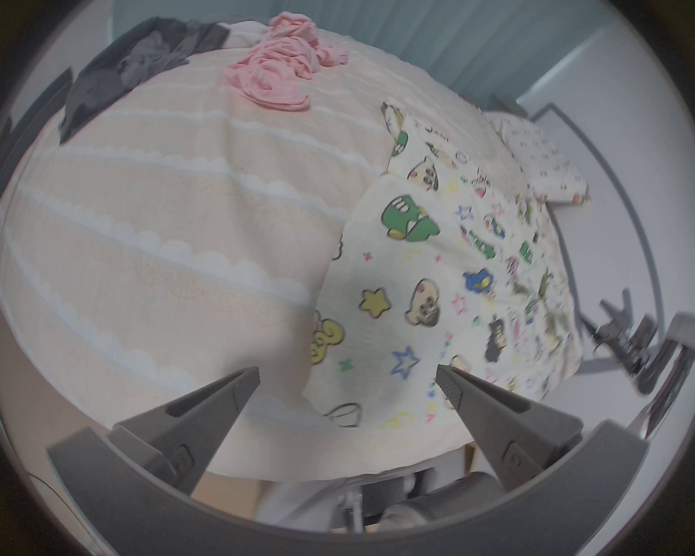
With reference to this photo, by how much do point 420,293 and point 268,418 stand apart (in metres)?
0.145

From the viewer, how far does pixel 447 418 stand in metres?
0.130

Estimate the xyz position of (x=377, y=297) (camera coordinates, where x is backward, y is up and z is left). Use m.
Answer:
(-0.135, -0.014, -0.023)

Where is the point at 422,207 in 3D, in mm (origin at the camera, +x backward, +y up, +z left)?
(-152, 62, -67)

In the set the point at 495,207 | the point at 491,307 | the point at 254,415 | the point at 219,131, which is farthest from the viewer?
the point at 495,207

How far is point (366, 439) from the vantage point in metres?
0.109

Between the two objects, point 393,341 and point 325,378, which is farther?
point 393,341

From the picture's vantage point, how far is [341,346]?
0.365 feet

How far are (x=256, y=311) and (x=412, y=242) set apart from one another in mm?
135

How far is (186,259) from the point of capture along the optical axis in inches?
3.98

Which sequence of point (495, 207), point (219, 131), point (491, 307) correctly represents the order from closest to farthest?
point (219, 131) < point (491, 307) < point (495, 207)

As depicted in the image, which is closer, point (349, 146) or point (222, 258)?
point (222, 258)

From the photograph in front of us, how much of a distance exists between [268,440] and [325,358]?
69 mm

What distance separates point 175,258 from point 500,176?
2.102 feet

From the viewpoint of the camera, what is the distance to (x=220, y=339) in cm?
9.8

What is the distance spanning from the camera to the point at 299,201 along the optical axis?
14.2cm

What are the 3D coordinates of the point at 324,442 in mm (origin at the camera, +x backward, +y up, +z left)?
(-101, -111, 15)

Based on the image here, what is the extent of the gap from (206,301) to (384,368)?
121 millimetres

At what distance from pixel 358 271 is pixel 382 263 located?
0.022 meters

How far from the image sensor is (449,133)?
1.023 ft

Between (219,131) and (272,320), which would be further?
(219,131)

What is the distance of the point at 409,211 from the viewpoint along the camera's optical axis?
0.149 metres

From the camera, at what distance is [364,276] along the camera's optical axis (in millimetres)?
138
